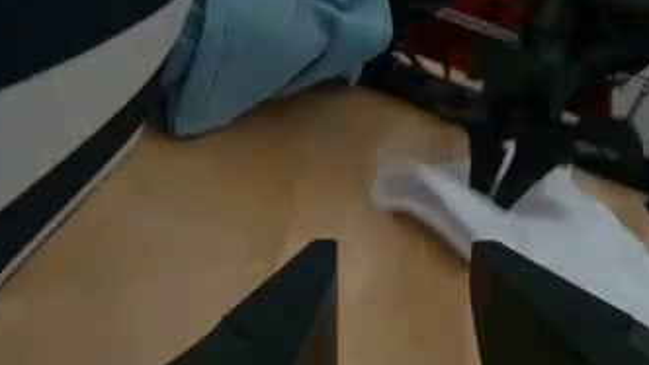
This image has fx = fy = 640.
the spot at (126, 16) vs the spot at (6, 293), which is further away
spot at (6, 293)
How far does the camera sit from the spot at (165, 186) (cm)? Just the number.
43.7
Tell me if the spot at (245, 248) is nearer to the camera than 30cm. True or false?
false
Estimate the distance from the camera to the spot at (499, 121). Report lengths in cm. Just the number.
50.9
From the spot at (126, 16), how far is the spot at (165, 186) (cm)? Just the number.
17.6
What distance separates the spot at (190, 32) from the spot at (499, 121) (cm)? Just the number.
25.2
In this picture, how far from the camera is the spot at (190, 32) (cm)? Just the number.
46.8
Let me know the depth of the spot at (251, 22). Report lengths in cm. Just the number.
48.1
